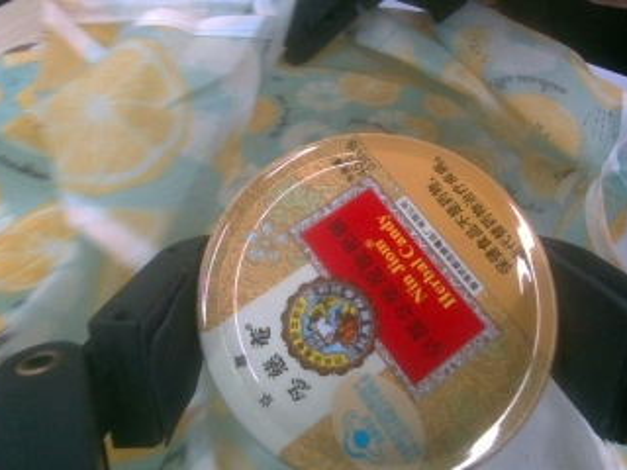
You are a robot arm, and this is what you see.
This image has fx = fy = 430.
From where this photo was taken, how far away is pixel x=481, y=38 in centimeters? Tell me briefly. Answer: It's roughly 18.6 cm from the lens.
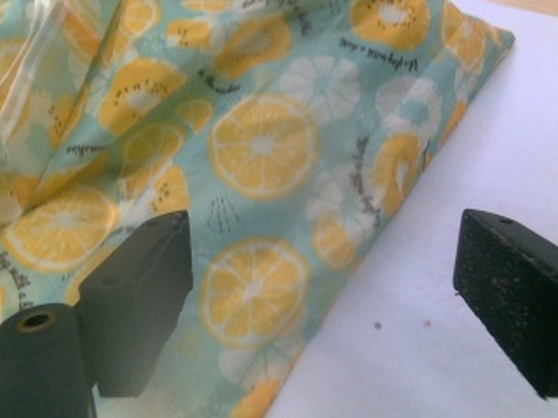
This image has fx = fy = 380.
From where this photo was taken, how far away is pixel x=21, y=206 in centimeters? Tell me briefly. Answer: It's roughly 19.5 cm from the lens.
